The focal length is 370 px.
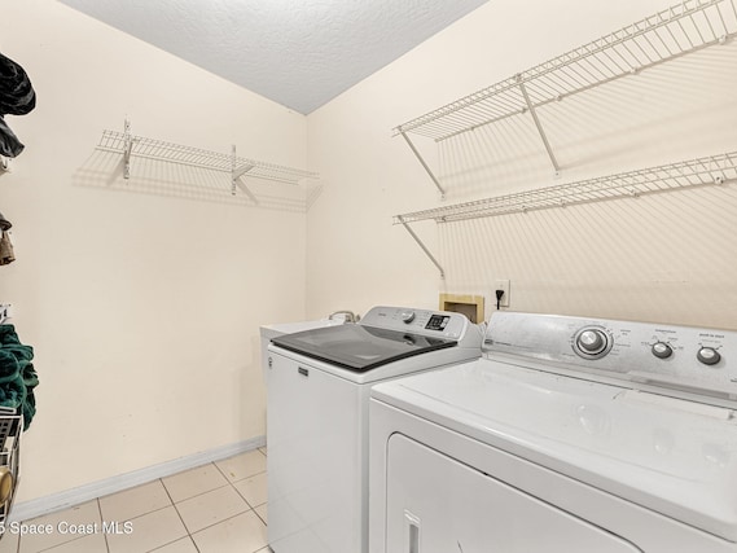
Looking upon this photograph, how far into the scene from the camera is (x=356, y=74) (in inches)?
96.7

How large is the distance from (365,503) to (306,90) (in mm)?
2575

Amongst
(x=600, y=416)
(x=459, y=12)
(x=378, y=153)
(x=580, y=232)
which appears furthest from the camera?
(x=378, y=153)

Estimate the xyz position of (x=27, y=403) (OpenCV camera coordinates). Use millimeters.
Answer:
(-1429, 533, 1562)

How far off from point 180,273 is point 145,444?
1065 millimetres

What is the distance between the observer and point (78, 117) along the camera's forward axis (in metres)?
2.04

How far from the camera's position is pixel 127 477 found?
220 cm

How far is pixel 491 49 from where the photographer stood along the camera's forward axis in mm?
1762

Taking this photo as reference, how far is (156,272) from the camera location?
230 centimetres

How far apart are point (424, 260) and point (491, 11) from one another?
1.26 m

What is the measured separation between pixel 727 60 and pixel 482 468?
145cm

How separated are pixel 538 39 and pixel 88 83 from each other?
7.66 ft

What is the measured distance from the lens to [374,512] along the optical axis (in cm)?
109

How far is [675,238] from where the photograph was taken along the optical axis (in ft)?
4.06

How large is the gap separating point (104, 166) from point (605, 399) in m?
2.62

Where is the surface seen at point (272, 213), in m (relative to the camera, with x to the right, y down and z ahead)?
(-0.73, -0.48, 2.82)

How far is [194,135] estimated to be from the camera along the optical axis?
96.4 inches

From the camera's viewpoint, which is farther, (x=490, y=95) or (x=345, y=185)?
(x=345, y=185)

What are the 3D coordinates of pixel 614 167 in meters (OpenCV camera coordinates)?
(0.92, -0.41, 1.37)

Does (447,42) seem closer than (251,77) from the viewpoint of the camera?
Yes

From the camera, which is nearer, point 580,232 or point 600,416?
point 600,416

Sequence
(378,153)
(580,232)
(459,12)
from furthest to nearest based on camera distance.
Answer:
1. (378,153)
2. (459,12)
3. (580,232)

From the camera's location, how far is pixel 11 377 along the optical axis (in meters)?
1.29
